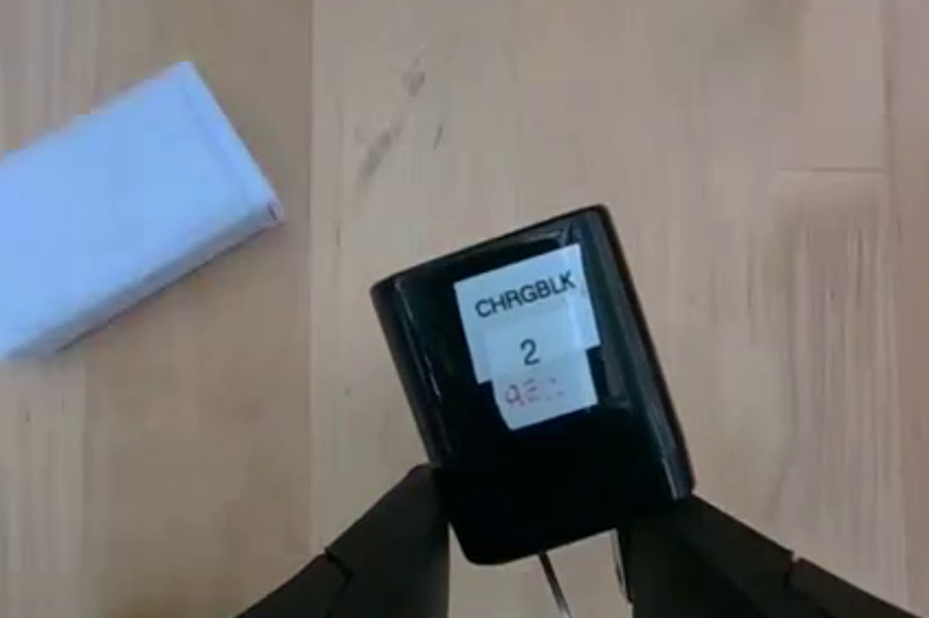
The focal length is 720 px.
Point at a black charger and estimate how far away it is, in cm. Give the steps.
Location: (511, 317)
Edges: (486, 243), (584, 537)
Span in pixels = √((584 − 486)² + (537 − 243)²) = 310 px
Real span ≈ 3.8 cm
Depth = focal length × real span / span in pixels = 720 × 3.8 / 310 = 8.8 cm
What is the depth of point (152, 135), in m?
0.142
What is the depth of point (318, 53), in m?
0.162
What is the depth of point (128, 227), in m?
0.141
